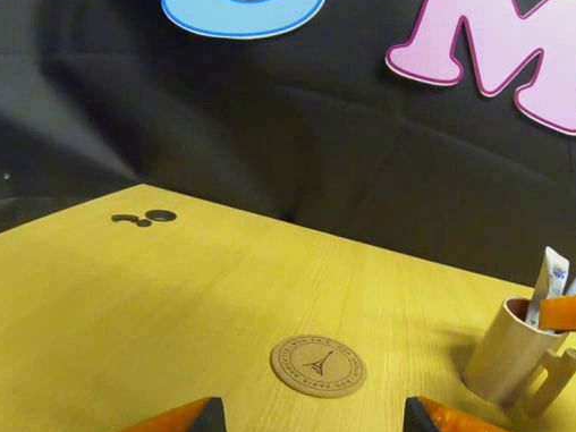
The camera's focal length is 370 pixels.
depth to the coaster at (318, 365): 0.314 metres
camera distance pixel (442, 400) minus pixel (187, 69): -0.282 metres
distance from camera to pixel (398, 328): 0.402 metres
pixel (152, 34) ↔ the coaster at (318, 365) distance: 0.634 metres
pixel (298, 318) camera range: 0.389 metres
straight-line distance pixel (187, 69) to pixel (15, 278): 0.452 metres
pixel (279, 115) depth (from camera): 0.575 metres
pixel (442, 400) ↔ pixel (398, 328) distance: 0.129 metres
